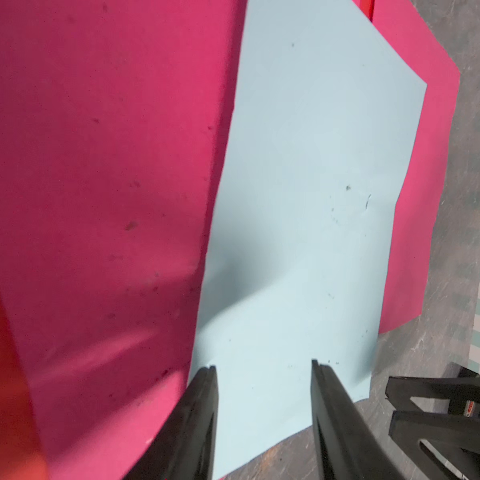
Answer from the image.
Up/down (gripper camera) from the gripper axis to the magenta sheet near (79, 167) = up
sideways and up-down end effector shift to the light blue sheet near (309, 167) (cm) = right: 2.3 and up: 5.7
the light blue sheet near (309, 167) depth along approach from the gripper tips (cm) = 6.3
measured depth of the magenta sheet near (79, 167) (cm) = 7.2
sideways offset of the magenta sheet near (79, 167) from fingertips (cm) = left: 4.8
